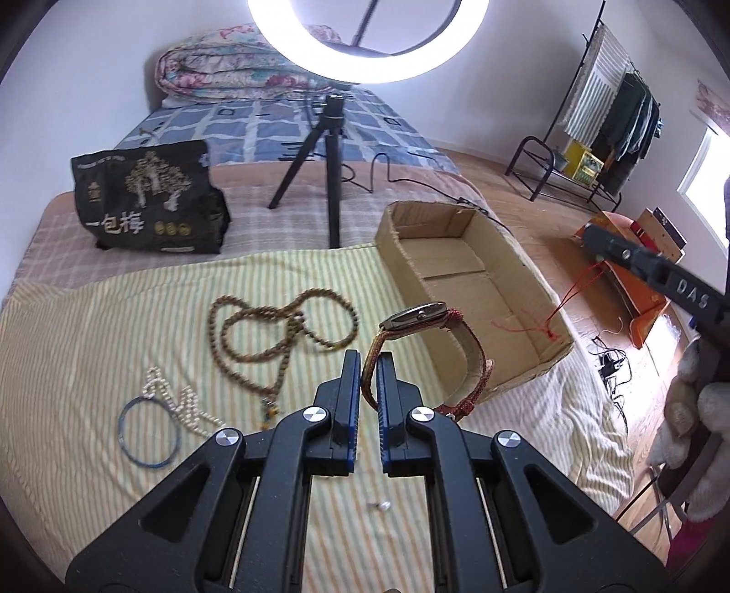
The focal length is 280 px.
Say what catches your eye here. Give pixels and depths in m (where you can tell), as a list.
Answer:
- blue bangle (148, 434)
- wristwatch (427, 338)
- brown bead necklace (274, 329)
- open cardboard box (466, 292): 0.362 m
- white bead string (183, 402)
- black snack bag (151, 201): 0.250 m

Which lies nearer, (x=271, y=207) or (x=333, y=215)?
(x=333, y=215)

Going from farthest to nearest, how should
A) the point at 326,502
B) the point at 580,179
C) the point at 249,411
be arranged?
1. the point at 580,179
2. the point at 249,411
3. the point at 326,502

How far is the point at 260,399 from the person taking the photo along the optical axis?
0.23 m

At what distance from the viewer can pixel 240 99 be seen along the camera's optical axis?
796 mm

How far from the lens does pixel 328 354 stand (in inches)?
10.62

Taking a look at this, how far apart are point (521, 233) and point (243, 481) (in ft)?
4.80

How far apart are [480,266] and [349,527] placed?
0.38 metres

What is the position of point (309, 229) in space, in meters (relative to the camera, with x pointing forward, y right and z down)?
(0.387, -0.080, -0.082)

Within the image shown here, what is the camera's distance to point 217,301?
26.7 centimetres

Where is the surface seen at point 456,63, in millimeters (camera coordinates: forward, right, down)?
(1251, 559, -1379)

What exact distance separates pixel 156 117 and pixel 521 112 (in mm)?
2224

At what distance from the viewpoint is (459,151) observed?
5.879 ft

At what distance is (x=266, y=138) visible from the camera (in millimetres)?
596

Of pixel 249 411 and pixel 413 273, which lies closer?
pixel 249 411

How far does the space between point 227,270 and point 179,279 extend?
0.06 metres

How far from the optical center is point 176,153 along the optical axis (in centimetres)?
21.9

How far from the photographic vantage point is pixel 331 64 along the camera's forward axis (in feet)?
0.71
